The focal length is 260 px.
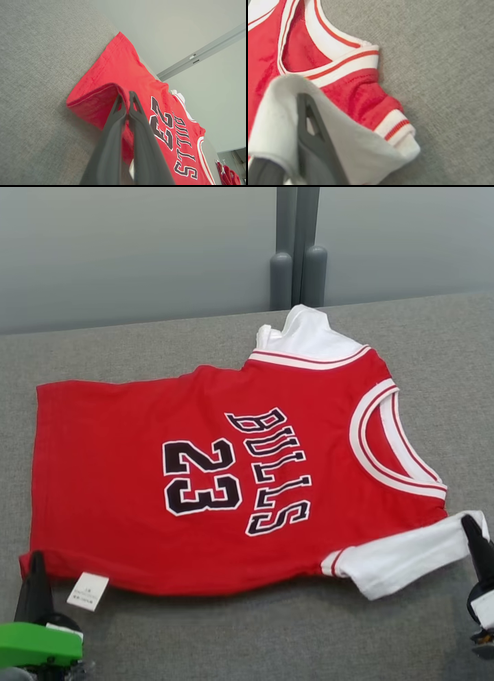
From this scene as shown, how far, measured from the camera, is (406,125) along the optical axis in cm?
15.5

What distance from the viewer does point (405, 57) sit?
0.18 m

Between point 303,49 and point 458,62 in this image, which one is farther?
point 303,49

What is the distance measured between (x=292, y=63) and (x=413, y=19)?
0.11 m

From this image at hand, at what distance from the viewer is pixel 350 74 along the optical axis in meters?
0.18

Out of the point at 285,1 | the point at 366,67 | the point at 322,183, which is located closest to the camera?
the point at 322,183

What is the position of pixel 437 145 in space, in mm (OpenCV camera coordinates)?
(33, 27, 154)

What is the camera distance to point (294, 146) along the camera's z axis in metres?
0.08

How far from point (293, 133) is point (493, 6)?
137 millimetres

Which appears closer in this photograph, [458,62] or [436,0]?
[458,62]

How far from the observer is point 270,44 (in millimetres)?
276

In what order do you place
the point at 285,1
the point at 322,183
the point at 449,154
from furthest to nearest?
the point at 285,1
the point at 449,154
the point at 322,183

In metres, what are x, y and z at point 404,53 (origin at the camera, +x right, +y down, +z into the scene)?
(0.020, -0.025, 0.184)

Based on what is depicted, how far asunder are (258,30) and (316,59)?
130mm

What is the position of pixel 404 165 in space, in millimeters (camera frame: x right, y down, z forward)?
(17, 40, 159)

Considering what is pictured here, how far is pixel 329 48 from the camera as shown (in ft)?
0.73

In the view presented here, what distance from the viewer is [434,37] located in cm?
17.8

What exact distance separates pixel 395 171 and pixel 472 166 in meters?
0.04

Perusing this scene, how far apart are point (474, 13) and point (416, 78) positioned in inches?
1.87

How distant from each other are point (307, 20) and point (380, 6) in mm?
85

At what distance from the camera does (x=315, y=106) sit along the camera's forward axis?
0.306 ft

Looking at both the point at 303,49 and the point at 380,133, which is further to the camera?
the point at 303,49

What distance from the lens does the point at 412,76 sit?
0.574 feet
